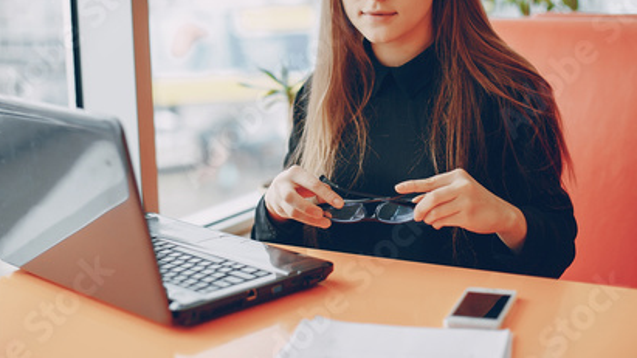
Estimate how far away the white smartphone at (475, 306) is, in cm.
93.3
